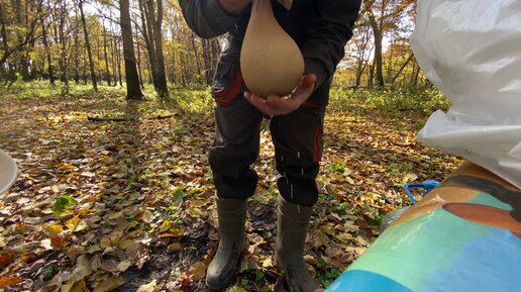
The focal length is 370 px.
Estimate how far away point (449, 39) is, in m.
1.075
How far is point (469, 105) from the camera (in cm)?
107.2
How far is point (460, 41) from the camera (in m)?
1.047
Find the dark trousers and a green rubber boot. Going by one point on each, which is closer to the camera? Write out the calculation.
Dark trousers: at (246, 149), depth: about 139.4 cm
Green rubber boot: at (227, 242), depth: about 155.6 cm
Compare the depths: 139.4 < 155.6
Closer to the camera: dark trousers
